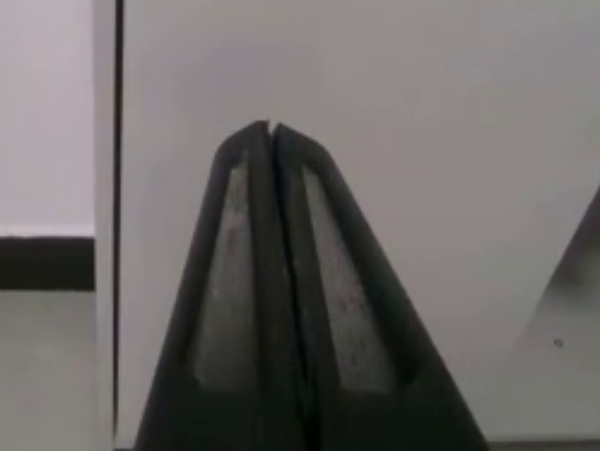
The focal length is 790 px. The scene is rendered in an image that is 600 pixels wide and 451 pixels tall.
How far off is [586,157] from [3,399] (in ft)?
1.938

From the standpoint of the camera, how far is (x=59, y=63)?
0.689 meters

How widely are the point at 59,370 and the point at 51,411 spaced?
0.151ft

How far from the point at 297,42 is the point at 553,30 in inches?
4.83

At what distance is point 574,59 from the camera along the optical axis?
40.0 cm

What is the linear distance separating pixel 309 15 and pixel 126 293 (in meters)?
0.201

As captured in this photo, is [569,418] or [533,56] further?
[569,418]

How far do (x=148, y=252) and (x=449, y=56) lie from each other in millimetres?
191

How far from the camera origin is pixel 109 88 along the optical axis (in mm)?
359

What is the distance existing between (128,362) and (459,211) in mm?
227

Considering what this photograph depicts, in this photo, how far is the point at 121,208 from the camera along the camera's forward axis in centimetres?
41.5

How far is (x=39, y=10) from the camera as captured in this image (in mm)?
652

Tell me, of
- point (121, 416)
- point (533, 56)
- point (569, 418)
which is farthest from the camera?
point (569, 418)

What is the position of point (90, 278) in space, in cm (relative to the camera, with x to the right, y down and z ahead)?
(-23.5, 5.9, 86.5)

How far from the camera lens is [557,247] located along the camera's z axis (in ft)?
1.616

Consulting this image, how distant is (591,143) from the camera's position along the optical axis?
0.440 m

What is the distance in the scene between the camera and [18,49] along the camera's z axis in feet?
2.209

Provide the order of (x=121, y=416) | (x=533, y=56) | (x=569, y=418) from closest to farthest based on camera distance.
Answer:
(x=533, y=56) < (x=121, y=416) < (x=569, y=418)

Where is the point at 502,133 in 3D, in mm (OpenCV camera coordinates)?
(104, -48, 426)

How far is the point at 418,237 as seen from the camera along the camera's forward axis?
1.538ft

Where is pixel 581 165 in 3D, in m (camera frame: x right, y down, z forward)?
(0.152, -0.034, 0.450)

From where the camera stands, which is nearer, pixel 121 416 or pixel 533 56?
pixel 533 56
